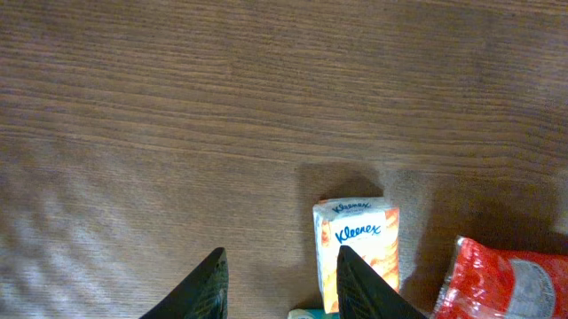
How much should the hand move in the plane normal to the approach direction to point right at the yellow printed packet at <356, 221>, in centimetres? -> Right: 4.5 cm / down: 4.0 cm.
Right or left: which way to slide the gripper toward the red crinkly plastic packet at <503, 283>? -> Right.
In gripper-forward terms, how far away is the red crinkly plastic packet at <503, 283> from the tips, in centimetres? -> 6.0 cm.
